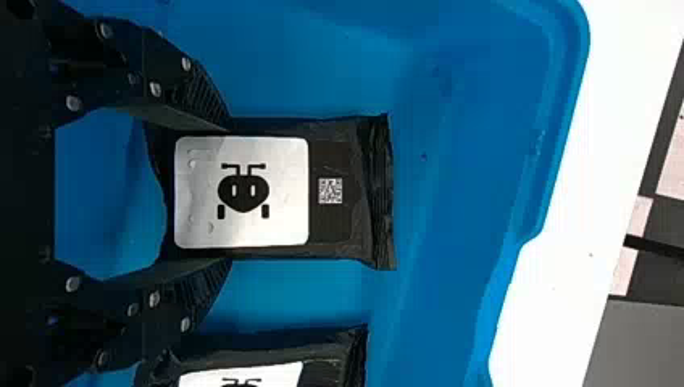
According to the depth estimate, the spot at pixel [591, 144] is 28.0 cm from the camera.
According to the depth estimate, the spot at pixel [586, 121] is 27.5 cm from the camera.
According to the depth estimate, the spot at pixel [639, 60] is 28.1 cm from the camera.
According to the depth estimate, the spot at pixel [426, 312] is 22.4 cm from the camera.
